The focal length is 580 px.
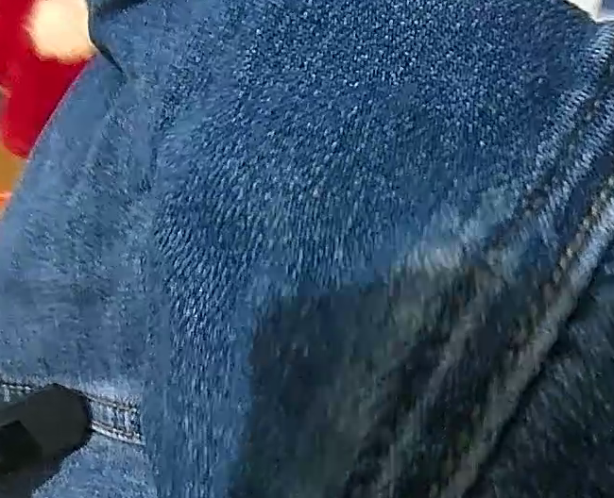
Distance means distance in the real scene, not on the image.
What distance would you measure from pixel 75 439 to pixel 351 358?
117 millimetres

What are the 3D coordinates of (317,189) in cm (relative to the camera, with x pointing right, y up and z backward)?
(0.1, 0.8, -7.7)

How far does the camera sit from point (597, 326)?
0.191 ft

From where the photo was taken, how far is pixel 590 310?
0.059 metres

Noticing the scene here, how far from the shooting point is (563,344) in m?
0.058

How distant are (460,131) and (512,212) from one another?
0.013m

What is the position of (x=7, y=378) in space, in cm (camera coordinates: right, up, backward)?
(-9.9, -3.9, -16.9)

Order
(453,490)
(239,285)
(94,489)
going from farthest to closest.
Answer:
(94,489), (239,285), (453,490)

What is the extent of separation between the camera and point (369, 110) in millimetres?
78

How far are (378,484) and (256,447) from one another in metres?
0.016

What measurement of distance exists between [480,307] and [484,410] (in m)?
0.011

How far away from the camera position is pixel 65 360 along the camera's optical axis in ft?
0.534

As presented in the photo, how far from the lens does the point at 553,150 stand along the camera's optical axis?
63 mm

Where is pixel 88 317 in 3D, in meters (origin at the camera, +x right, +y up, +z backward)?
(-0.064, -0.019, -0.161)

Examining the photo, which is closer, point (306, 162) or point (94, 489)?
point (306, 162)

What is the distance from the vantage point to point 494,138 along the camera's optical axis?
0.221 feet

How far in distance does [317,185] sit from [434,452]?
0.123 ft

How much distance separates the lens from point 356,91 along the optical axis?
80mm

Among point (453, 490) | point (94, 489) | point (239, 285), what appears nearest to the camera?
point (453, 490)

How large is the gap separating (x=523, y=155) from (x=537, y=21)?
0.076 ft

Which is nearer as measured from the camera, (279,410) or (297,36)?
(279,410)

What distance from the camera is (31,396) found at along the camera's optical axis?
0.149 m
